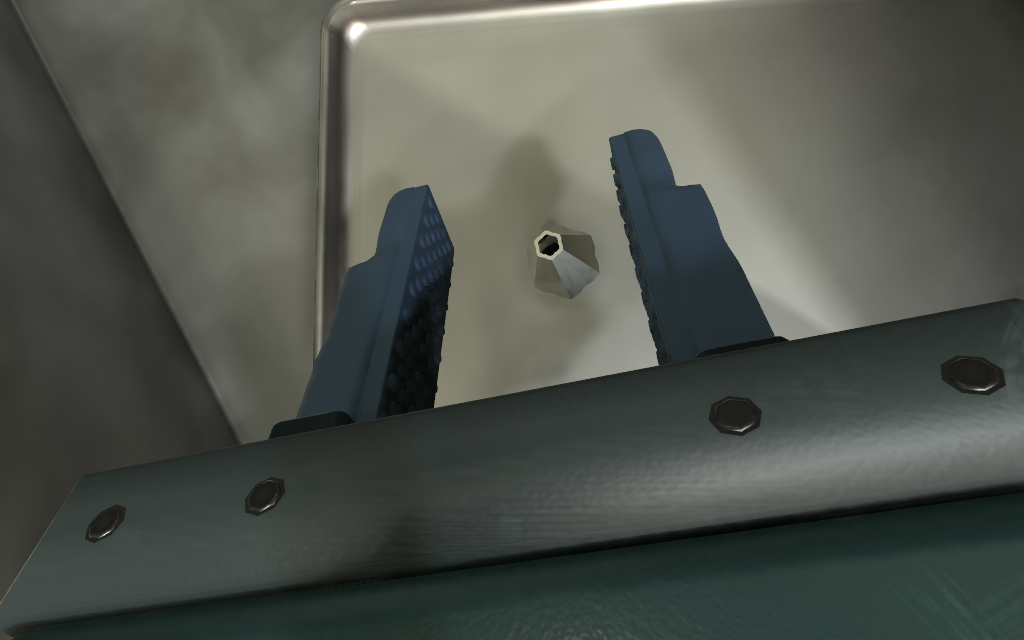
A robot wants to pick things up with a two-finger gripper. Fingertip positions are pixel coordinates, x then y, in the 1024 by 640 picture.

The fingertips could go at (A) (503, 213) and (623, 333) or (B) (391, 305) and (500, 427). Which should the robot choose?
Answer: A

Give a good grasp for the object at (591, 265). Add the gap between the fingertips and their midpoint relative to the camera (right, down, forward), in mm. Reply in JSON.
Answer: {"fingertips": [[529, 227], [605, 307]], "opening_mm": 37, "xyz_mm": [18, -17, 203]}

